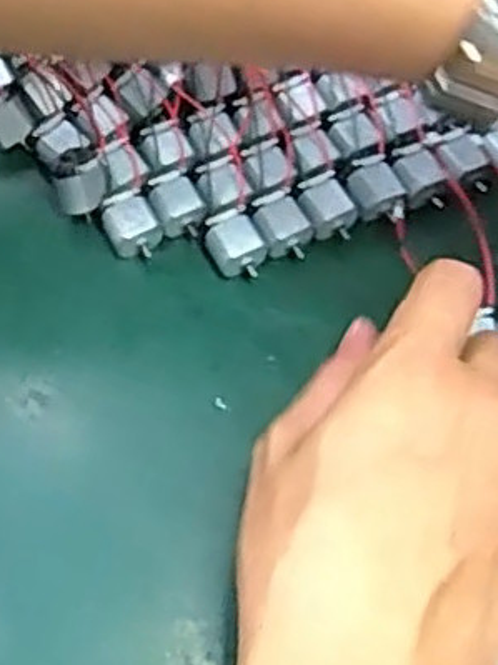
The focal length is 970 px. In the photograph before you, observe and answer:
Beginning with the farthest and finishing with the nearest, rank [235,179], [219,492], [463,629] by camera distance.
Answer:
1. [235,179]
2. [219,492]
3. [463,629]

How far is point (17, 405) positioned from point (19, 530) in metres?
0.05

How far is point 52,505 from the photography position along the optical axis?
12.86 inches

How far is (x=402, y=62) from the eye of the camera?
267 millimetres

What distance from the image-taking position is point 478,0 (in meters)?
0.25

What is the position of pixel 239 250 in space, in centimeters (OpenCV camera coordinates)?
(-0.4, -3.1, 36.5)

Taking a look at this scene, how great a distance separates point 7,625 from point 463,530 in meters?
0.15

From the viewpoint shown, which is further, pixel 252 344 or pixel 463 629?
pixel 252 344

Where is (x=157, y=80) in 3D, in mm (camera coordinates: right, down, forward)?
(-38, -102, 390)

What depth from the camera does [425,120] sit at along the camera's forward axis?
0.40 m

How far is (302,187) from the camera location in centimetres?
37.7

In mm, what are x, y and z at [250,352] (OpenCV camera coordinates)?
(0, 7, 359)

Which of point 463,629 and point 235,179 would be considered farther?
point 235,179

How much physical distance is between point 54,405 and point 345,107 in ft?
0.55

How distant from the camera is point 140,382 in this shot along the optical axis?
351 mm

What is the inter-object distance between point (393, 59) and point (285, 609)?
0.15 meters

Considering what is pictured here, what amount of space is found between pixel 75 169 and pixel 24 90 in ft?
0.16

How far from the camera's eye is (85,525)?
324mm

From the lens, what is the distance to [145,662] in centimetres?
30.2

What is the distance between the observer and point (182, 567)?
0.32 meters

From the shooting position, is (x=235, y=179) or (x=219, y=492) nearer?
(x=219, y=492)

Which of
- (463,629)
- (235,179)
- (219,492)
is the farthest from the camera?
(235,179)

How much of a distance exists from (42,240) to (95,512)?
0.12 m
